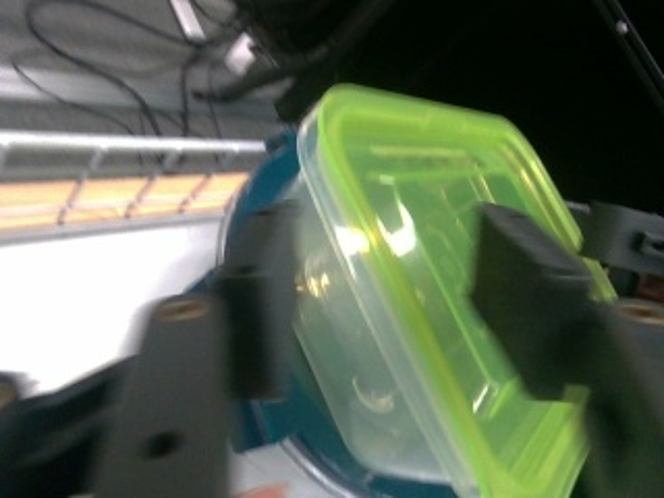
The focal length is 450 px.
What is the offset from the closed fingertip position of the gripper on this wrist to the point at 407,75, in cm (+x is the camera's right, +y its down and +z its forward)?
(22.8, -54.0, 129.5)

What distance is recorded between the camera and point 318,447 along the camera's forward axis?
0.127m

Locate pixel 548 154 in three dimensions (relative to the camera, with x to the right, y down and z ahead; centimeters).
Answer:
(60.2, -26.2, 121.5)

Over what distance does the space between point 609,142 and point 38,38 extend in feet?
4.983

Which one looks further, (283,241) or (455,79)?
(455,79)

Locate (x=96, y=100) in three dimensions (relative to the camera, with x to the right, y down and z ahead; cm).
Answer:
(-63.4, -40.1, 124.7)

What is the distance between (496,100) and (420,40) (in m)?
0.301

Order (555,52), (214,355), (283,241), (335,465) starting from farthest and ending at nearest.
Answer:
(555,52), (335,465), (283,241), (214,355)

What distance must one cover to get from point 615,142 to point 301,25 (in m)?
1.060

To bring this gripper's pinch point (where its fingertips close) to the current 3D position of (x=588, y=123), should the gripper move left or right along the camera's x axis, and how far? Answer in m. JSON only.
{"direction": "right", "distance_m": 0.662}

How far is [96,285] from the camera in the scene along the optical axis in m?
0.174

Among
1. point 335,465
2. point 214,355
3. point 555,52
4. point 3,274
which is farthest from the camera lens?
point 555,52

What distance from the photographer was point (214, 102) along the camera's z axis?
1536mm

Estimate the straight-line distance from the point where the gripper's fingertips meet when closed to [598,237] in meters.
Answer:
0.143

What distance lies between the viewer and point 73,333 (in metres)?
0.162

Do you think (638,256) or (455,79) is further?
(455,79)

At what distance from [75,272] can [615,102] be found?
4.223 ft

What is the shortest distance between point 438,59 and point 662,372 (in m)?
1.443

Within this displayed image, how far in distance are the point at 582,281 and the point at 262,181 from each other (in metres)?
0.109

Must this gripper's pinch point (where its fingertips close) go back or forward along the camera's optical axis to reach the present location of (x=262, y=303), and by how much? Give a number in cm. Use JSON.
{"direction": "back", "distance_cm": 2.8}

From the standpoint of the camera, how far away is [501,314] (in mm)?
99

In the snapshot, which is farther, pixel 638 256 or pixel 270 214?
pixel 638 256

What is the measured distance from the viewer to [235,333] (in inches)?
3.23

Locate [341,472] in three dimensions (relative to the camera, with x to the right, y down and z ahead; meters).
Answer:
(0.003, 0.063, 0.128)

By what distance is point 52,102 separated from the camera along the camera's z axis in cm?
116.5

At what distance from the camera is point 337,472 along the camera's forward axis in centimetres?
12.7

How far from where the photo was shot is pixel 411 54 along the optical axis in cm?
137.8
